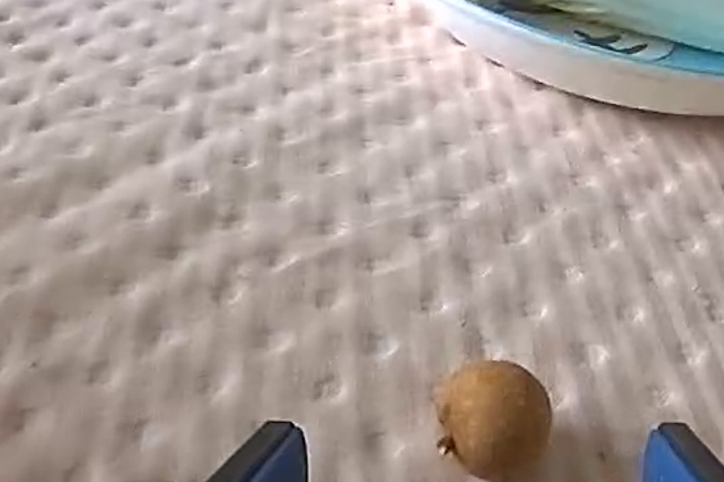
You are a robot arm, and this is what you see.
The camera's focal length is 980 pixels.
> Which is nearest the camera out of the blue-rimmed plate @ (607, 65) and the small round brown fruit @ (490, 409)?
The small round brown fruit.
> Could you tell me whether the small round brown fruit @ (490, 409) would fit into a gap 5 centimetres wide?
Yes.
